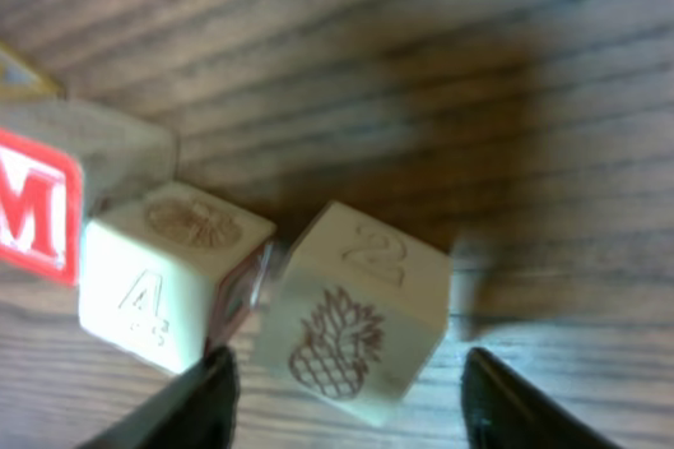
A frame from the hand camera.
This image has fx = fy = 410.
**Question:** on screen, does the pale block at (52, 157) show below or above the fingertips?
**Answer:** above

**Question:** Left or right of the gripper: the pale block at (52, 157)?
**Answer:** left

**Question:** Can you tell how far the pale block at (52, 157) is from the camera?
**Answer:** 76mm

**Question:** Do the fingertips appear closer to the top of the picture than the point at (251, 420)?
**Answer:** yes

